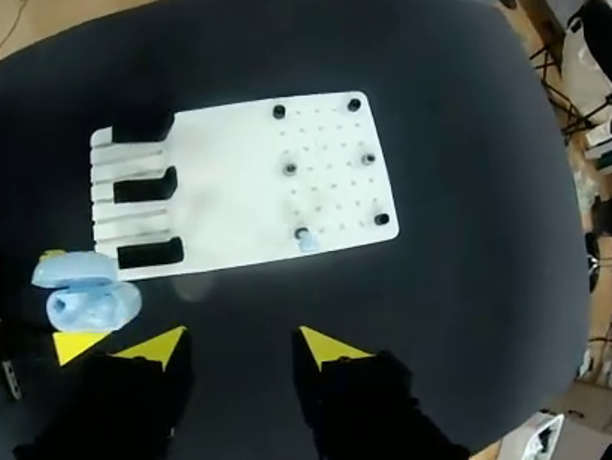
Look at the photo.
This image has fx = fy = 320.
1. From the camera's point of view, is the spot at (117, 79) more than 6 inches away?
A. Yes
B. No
A. Yes
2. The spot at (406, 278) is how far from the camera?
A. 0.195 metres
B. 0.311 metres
B. 0.311 metres
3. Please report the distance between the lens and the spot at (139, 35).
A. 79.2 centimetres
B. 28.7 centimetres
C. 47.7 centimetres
B. 28.7 centimetres
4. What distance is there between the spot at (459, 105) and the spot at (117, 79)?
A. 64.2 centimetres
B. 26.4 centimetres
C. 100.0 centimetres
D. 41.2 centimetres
D. 41.2 centimetres
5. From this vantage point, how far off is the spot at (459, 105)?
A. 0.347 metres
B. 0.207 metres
A. 0.347 metres
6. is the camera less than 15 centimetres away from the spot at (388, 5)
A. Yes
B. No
B. No
